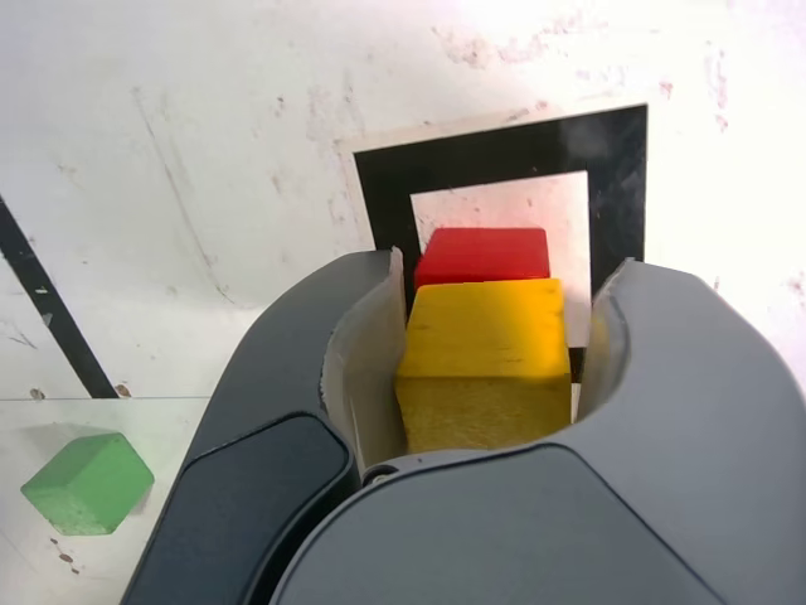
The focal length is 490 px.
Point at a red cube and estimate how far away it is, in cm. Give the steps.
Position in the image: (460, 255)
Opposite edges: (420, 258), (547, 249)
Span in the image = √((547 − 420)² + (258 − 249)²) = 127 px
Real span ≈ 4.1 cm
Depth = focal length × real span ÷ span in the image = 490 × 4.1 ÷ 127 = 15.8 cm
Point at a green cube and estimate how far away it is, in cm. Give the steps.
Position in the image: (96, 479)
Opposite edges: (60, 452), (123, 519)
Span in the image = √((123 − 60)² + (519 − 452)²) = 92 px
Real span ≈ 5.5 cm
Depth = focal length × real span ÷ span in the image = 490 × 5.5 ÷ 92 = 29.3 cm
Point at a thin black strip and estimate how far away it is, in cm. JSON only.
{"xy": [63, 334], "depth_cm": 26.0}
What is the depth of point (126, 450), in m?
0.29
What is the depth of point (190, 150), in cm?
19.1
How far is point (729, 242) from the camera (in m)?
0.17
